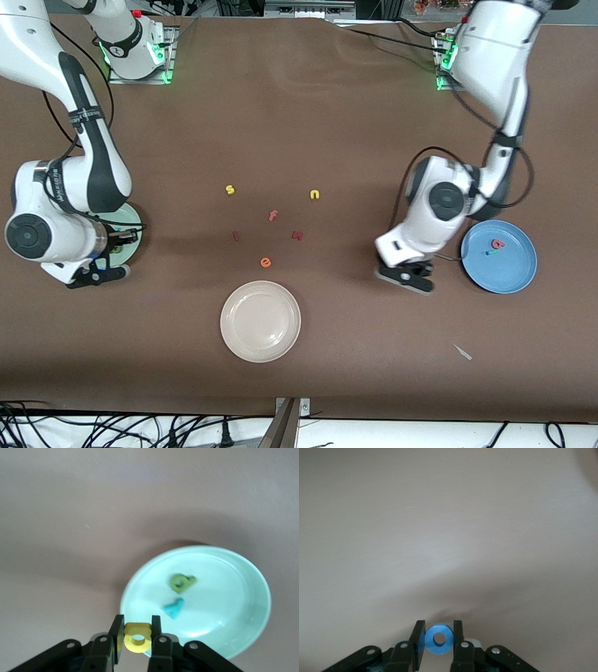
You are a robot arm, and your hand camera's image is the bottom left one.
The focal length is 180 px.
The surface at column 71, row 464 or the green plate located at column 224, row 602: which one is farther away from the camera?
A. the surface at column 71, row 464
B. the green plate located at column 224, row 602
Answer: B. the green plate located at column 224, row 602
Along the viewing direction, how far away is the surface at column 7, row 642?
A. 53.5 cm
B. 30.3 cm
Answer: B. 30.3 cm
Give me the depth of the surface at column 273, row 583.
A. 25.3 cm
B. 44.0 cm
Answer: A. 25.3 cm
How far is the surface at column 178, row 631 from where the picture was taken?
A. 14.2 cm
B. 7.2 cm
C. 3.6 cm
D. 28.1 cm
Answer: D. 28.1 cm
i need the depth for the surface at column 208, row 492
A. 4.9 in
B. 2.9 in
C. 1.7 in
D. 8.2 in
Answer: D. 8.2 in
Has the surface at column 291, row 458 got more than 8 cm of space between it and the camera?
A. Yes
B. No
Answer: A. Yes
